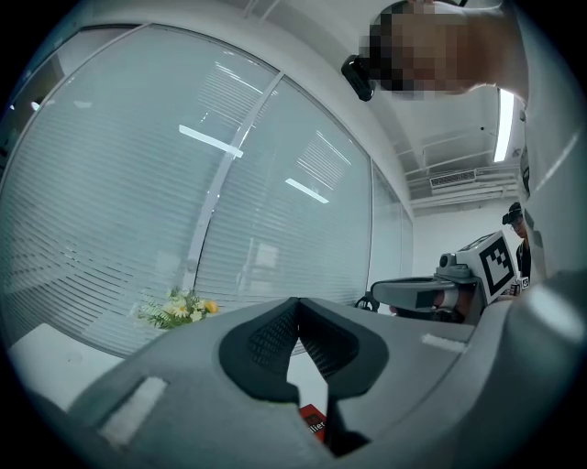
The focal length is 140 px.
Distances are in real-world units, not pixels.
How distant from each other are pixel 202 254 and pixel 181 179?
24.4 centimetres

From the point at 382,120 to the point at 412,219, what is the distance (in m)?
1.942

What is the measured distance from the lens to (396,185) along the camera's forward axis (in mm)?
1712

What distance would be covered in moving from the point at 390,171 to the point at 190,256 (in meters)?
2.207

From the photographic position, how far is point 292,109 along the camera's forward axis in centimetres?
63.3

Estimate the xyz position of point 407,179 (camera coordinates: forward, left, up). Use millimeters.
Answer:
(2323, -2358, 1109)

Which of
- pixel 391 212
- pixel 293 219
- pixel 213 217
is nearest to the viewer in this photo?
pixel 213 217

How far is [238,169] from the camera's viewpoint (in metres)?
0.461

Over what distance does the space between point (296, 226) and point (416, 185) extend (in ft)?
10.636

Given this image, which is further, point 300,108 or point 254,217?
point 300,108

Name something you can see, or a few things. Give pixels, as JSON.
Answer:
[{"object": "red book", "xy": [315, 422]}]

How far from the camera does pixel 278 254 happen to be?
548 mm

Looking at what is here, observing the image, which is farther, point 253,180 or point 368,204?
point 368,204

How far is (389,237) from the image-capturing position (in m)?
1.298

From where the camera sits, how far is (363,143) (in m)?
1.136

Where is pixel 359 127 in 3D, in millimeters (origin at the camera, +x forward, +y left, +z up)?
(1149, -658, 1073)

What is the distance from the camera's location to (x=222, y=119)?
1.356ft

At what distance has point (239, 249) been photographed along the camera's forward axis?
45.9 cm
